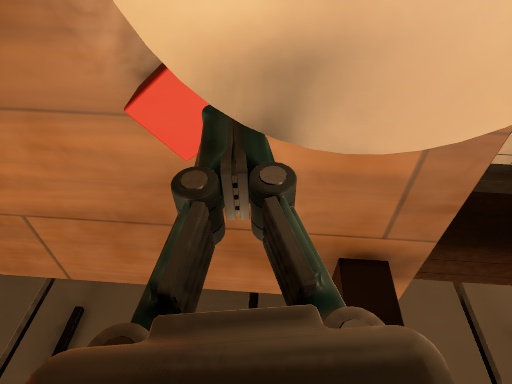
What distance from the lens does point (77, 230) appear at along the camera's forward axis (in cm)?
33.1

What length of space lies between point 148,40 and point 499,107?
0.098 meters

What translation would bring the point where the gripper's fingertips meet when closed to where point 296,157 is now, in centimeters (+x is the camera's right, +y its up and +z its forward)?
(3.9, 0.7, 11.1)

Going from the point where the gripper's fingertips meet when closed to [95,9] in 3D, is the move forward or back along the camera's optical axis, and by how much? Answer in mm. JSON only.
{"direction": "forward", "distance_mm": 47}

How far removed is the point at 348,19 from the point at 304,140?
0.130ft

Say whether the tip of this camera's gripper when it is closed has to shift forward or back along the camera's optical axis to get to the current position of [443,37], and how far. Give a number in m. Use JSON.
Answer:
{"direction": "back", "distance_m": 0.059}

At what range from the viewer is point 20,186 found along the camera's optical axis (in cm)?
29.0

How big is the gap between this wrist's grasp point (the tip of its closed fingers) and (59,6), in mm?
139

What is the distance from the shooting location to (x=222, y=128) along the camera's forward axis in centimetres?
12.1

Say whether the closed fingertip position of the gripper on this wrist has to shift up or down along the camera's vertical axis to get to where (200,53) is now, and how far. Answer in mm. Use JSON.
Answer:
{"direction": "up", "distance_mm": 18}

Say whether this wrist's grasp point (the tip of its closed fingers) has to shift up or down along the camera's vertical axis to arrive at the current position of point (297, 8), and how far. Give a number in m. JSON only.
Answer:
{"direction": "up", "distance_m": 0.022}

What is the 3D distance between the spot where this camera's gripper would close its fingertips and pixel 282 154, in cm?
11.4

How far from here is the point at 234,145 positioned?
116mm

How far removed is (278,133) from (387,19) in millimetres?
44

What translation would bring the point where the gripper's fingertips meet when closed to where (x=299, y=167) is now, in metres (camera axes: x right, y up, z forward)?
(0.042, 0.000, 0.118)

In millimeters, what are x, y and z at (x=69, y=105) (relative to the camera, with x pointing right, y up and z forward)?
(-129, 60, 227)

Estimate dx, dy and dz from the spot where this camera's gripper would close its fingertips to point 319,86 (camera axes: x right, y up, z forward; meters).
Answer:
(0.026, 0.010, -0.046)

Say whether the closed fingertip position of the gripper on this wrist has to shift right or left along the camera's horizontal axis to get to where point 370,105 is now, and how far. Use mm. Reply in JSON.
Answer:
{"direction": "right", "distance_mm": 41}

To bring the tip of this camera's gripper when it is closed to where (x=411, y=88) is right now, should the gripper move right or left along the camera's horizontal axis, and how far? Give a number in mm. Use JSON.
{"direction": "right", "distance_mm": 50}

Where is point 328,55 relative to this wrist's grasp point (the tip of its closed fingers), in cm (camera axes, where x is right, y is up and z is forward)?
(2.7, 1.5, -5.3)
